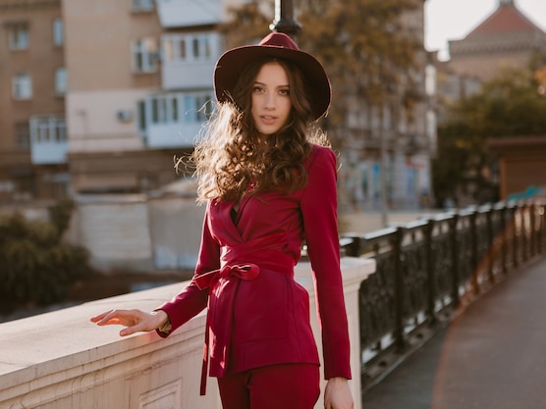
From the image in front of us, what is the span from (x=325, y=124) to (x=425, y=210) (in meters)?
19.2

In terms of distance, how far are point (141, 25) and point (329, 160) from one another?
36.1 metres

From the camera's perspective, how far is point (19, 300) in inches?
1201

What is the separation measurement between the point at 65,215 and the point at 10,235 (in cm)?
231

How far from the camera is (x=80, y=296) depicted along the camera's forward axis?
31568mm

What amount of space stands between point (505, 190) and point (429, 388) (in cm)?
2051

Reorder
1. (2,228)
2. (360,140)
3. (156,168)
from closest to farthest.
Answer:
(2,228) < (156,168) < (360,140)

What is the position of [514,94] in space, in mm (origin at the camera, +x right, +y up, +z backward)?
(16154, 7370, -56689)

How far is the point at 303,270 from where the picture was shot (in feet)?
14.1

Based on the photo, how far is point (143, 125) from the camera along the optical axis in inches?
1466

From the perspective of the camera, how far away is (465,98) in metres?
57.6

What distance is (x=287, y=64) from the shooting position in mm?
2672

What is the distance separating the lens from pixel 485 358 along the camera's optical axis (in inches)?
270

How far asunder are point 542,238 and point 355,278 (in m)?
13.7

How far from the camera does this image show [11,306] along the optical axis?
30258 millimetres

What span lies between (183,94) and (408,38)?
37.6ft

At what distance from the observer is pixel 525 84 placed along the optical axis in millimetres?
59135

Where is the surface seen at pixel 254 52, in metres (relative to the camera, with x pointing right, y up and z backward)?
(-0.06, 0.48, -2.66)

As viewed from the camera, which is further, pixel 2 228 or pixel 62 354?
pixel 2 228

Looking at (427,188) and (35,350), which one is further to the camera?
(427,188)

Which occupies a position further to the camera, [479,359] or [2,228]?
[2,228]

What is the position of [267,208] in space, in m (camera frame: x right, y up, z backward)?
(-0.02, -0.01, -2.52)

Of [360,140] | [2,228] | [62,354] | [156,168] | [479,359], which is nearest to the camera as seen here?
[62,354]
